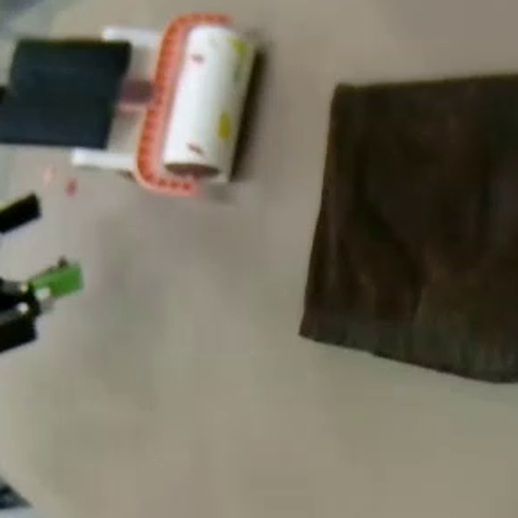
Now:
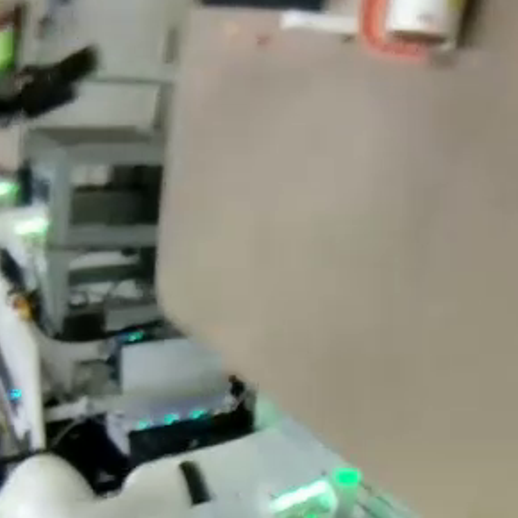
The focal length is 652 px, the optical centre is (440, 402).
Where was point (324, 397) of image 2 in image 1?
out of view
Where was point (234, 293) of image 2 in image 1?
[49, 443]
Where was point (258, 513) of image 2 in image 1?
out of view
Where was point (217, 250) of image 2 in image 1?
[33, 400]
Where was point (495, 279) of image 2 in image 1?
[273, 403]
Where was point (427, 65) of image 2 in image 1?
[203, 198]
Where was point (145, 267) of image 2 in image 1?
out of view
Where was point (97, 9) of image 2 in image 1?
out of view
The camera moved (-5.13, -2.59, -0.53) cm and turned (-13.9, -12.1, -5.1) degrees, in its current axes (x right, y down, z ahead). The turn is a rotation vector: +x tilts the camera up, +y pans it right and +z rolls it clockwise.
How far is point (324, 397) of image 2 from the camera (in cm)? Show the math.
Match in image 1: out of view, so can't triangulate
Depth by eye ≈ 57.1 cm
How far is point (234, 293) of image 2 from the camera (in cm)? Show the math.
Match in image 1: (49, 443)
Lens distortion: too large to triangulate
Depth by eye ≈ 65.3 cm
